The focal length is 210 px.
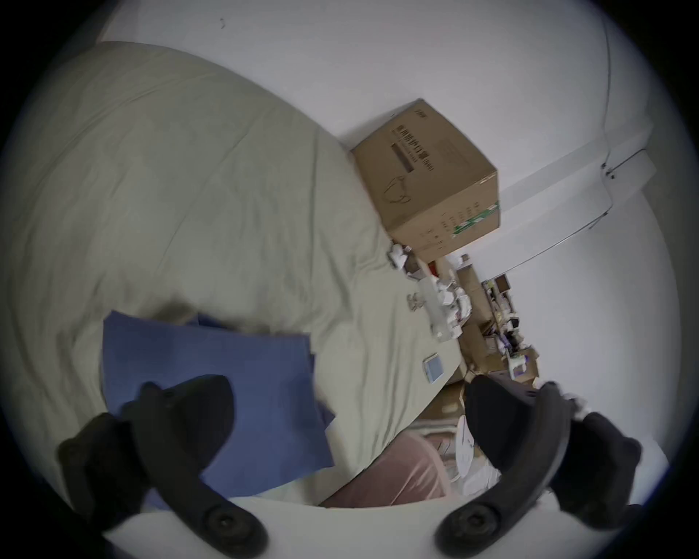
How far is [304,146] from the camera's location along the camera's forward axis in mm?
552

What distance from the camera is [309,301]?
31.8cm

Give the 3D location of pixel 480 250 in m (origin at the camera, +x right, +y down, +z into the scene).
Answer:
(1.814, -0.423, 2.500)

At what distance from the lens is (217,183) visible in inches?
10.06

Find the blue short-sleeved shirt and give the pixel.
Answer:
(233, 375)

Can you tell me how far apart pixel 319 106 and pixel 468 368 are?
181.7 centimetres

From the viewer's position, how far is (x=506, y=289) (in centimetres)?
233.8

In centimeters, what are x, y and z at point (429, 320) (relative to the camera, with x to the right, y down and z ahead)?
(30.8, 15.6, 75.4)

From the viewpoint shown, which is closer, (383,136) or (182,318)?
(182,318)

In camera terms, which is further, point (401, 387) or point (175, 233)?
point (401, 387)

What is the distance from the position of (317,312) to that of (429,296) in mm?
607

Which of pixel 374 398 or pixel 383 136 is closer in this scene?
pixel 374 398

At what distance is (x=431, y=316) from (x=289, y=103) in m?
1.09

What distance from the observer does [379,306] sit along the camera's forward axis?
48.6cm

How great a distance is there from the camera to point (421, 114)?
0.75 metres

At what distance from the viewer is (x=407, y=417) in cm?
38.8

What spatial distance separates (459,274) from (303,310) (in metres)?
1.65

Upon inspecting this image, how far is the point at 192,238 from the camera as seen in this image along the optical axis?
200 mm
